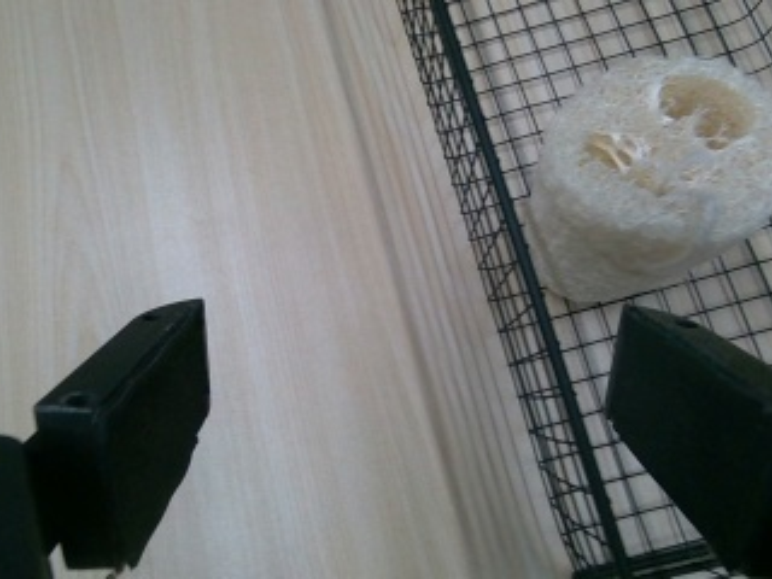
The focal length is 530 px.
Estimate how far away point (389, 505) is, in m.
0.204
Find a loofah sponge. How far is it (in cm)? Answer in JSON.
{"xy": [657, 177], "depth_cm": 13.7}
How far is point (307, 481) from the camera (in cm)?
20.9
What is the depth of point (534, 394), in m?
0.207
